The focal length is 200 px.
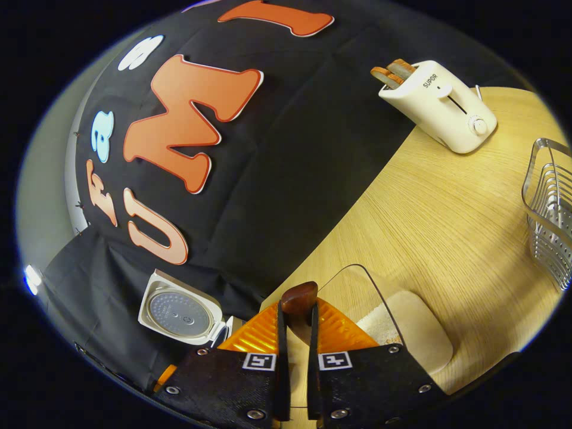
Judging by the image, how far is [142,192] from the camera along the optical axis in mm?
486

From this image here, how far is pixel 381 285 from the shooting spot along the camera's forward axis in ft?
0.850

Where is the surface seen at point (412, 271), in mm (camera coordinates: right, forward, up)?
(184, 222, -95)

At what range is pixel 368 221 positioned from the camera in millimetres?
412

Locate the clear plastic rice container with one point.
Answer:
[407,334]

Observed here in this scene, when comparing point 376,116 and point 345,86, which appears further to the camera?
point 376,116

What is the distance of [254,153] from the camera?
0.421 metres

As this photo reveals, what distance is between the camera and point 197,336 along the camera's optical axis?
436 millimetres

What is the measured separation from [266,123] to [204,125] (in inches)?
5.85

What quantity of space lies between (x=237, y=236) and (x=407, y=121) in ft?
1.995

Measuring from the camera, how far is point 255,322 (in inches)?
4.05

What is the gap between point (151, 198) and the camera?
49.3cm

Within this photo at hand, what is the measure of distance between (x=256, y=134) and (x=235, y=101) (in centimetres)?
10.6

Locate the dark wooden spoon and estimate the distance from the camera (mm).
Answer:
(298,301), 114 mm

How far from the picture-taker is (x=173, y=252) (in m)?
0.621

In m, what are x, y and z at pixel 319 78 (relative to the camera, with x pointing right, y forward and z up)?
(0.069, 0.318, 0.346)

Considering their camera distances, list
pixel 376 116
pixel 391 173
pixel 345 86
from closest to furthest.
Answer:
pixel 345 86 → pixel 376 116 → pixel 391 173

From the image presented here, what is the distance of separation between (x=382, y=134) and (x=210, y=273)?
31.43 inches

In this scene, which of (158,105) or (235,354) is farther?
(158,105)
